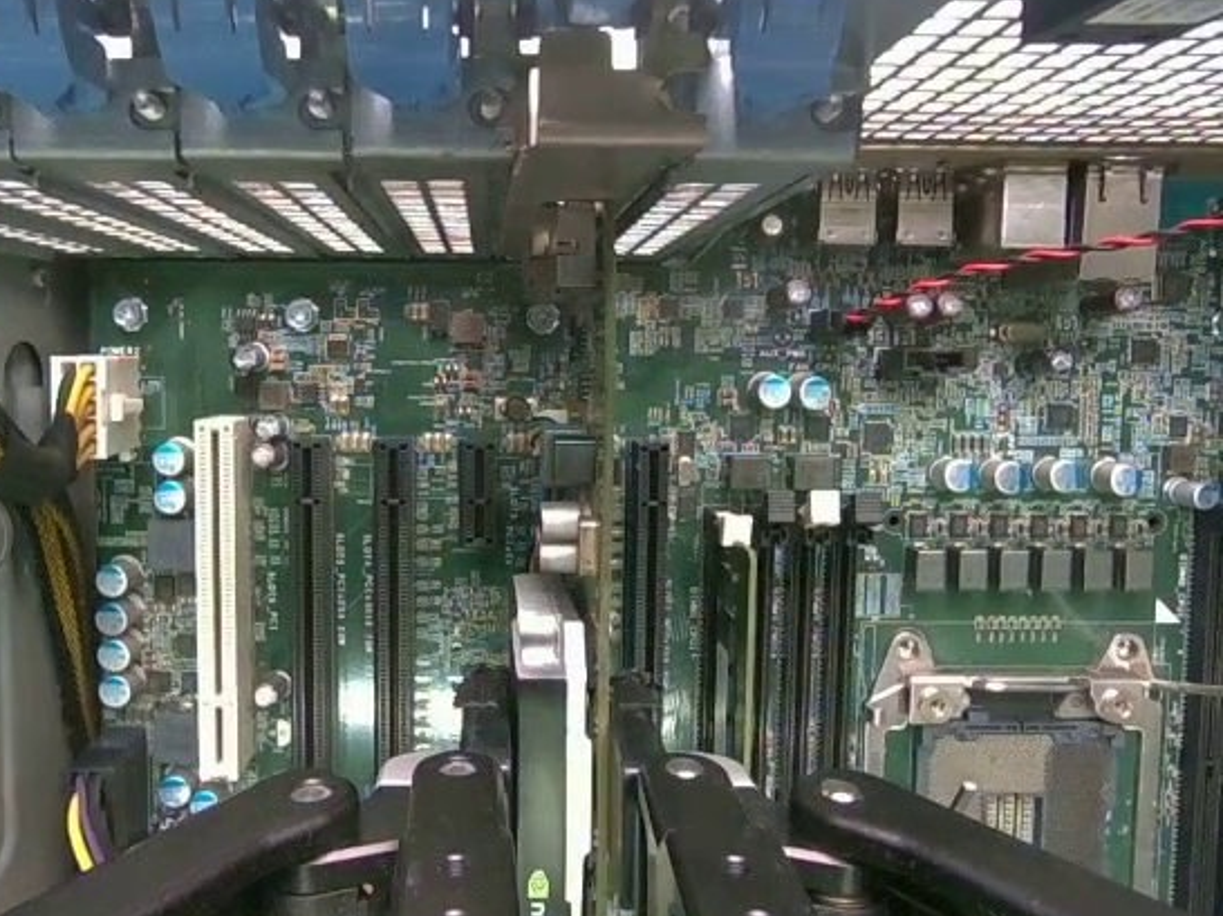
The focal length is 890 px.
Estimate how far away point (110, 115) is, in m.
0.105
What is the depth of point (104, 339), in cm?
21.5
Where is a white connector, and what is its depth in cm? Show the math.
Location: (220, 437)
Endpoints: (220, 417), (227, 780)
Apparent size = √((227 − 220)² + (780 − 417)²) = 363 px
Actual size ≈ 8.6 cm
Depth = focal length × actual size ÷ apparent size = 890 × 8.6 ÷ 363 = 21.1 cm
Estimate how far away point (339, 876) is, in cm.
9.2
